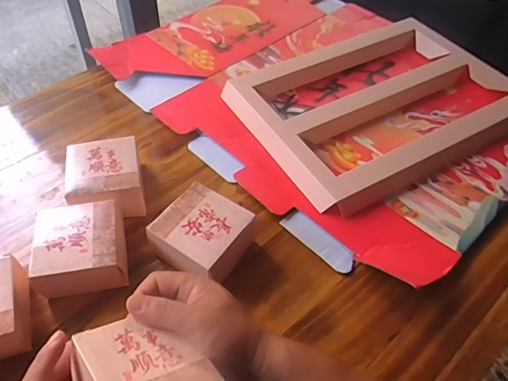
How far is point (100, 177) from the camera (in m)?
0.480
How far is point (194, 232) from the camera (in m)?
0.434
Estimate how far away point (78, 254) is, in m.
0.421
